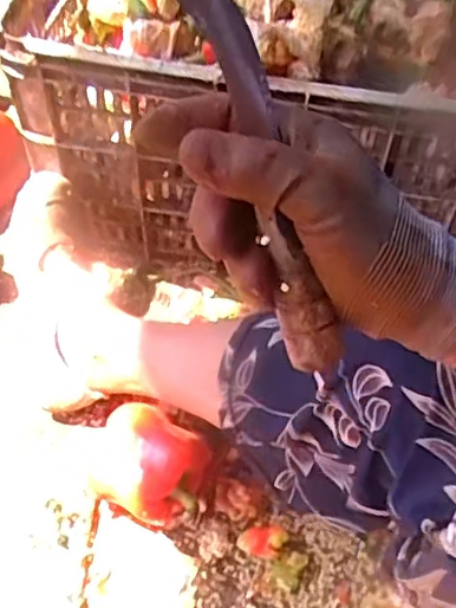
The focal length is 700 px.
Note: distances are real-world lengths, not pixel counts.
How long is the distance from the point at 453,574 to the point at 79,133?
528 mm

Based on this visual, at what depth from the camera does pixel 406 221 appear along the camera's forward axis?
0.925 feet

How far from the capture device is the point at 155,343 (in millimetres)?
641

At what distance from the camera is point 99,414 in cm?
72.1

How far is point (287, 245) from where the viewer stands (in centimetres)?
29.8

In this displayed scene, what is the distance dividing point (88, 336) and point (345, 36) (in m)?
0.370

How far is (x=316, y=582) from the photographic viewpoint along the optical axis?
654 millimetres

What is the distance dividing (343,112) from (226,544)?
414 mm

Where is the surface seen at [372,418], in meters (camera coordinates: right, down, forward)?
(0.090, 0.071, 0.434)

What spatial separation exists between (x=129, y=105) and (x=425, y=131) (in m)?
0.277

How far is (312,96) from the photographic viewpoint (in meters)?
0.599

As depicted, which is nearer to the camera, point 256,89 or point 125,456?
point 256,89

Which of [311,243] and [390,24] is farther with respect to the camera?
[390,24]

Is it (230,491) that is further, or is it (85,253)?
(85,253)

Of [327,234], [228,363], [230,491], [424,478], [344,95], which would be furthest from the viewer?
[230,491]

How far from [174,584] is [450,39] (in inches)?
23.13

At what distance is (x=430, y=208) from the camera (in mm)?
714

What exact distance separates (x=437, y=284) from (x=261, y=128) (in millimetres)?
99

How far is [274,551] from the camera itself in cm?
65.2

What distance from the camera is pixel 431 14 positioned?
675mm

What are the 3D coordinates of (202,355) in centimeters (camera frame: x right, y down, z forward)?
(-2.2, 4.4, 60.8)

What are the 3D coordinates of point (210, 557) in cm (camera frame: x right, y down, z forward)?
(-1.5, 23.7, 66.4)

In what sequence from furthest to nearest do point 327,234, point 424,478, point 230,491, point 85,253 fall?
point 85,253 → point 230,491 → point 424,478 → point 327,234
